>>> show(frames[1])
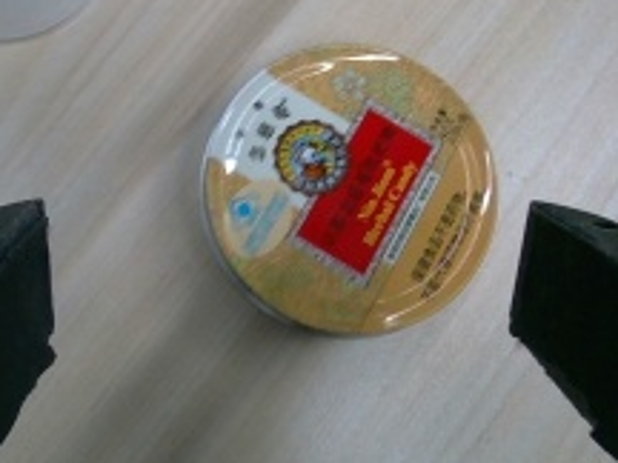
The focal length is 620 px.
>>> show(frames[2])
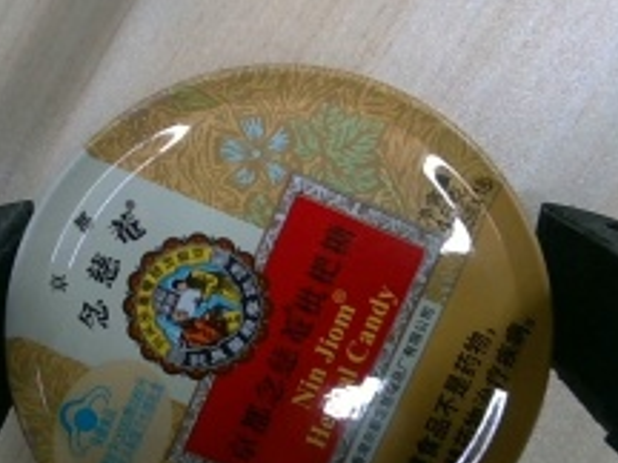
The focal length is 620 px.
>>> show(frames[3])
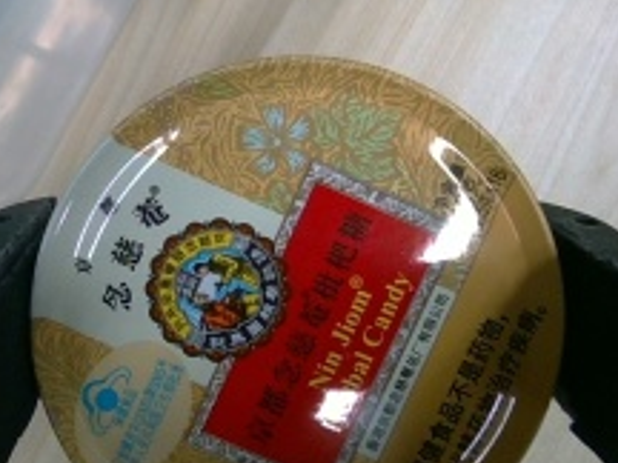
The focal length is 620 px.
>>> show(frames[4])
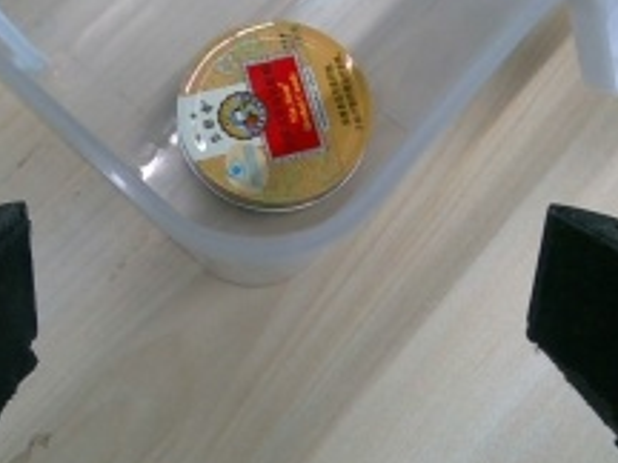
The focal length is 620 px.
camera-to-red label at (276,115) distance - 22 cm
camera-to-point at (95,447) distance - 21 cm
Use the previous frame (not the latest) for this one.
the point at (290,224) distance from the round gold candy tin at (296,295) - 1 cm
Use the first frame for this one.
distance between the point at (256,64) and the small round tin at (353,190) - 5 cm
